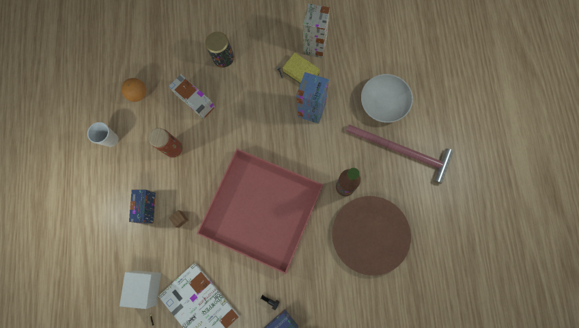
From the viewpoint of this photo, the hammer at pixel column 407, row 152 is 1.2 m away.
The vector from the box at pixel column 140, row 289 to the block at pixel column 178, row 219 has a length of 0.2 m.
From where the picture was taken, the block at pixel column 178, row 219 is about 1.2 m away.
The nearer to the camera, of the spot at pixel column 336, row 20 and the box at pixel column 140, row 289, is the box at pixel column 140, row 289.
Between the spot at pixel column 158, row 94 and the spot at pixel column 146, row 277, the lens is nearest to the spot at pixel column 146, row 277.
